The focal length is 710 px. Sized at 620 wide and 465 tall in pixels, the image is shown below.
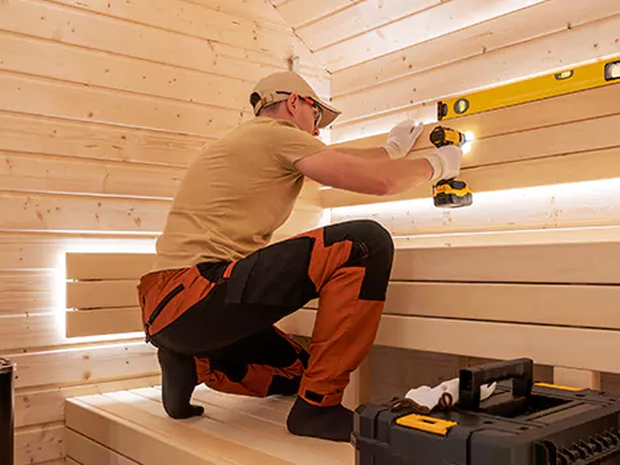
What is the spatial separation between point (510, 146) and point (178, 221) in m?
1.26

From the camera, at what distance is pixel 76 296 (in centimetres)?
263

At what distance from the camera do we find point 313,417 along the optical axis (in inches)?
73.8

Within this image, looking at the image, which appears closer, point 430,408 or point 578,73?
point 430,408

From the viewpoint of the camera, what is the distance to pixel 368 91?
130 inches

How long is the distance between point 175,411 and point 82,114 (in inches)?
47.6

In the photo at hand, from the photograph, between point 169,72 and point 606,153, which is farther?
point 169,72

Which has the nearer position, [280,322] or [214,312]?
[214,312]

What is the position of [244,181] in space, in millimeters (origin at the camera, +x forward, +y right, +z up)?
(2063, -186, 147)

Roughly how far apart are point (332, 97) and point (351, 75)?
172 mm

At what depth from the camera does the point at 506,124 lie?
262cm

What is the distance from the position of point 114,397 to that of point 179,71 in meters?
1.33

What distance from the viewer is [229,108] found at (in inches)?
124

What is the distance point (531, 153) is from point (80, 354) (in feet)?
5.96

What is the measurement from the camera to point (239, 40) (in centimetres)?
319

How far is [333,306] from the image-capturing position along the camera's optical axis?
183cm

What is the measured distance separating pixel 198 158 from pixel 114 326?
0.90m

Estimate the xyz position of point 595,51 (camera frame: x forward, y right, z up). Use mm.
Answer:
(2435, 988, 627)

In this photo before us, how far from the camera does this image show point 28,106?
2597 mm

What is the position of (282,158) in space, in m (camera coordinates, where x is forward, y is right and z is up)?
(2.04, -0.08, 0.21)

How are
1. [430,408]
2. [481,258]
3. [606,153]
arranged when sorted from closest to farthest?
[430,408]
[481,258]
[606,153]

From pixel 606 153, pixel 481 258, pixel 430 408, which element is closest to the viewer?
pixel 430 408

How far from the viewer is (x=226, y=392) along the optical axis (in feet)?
8.02
